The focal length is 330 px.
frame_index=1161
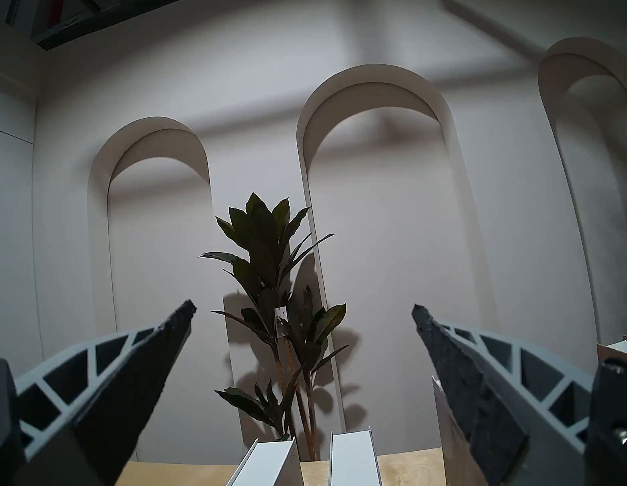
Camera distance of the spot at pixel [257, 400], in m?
1.55
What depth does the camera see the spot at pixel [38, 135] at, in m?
1.87
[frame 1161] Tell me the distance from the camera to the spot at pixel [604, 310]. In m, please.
1.56
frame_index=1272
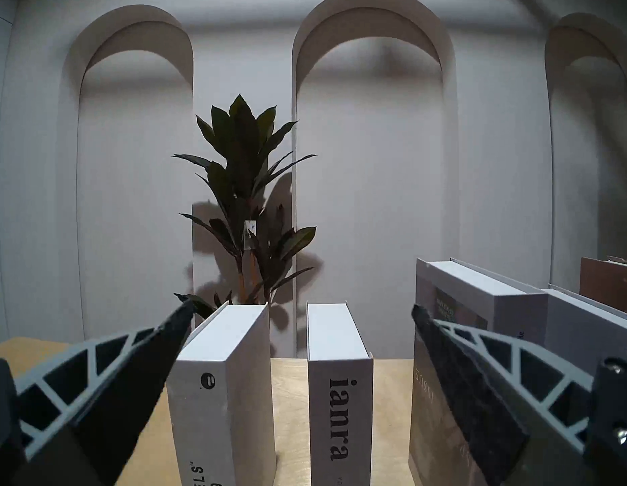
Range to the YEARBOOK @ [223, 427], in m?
0.23
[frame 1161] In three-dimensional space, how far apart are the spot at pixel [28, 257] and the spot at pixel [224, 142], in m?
1.39
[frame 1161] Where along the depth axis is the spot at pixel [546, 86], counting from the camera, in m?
1.69
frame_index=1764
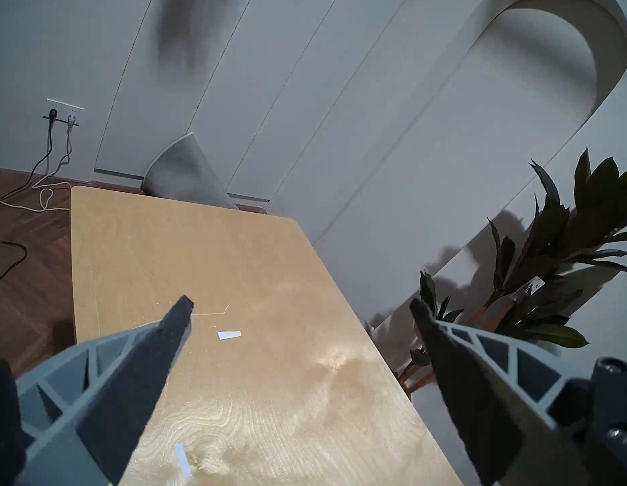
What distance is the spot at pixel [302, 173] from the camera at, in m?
2.25
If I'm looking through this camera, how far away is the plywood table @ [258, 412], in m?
0.49
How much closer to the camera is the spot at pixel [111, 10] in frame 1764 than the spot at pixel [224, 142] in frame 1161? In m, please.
0.58
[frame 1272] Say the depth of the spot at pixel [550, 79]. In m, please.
1.64
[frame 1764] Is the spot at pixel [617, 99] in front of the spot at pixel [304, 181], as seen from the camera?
Yes
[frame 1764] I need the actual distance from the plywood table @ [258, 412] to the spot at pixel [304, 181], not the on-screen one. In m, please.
1.87
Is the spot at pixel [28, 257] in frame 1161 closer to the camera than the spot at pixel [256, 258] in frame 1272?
No
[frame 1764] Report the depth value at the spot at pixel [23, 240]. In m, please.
1.18
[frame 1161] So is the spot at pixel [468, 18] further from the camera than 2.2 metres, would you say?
No
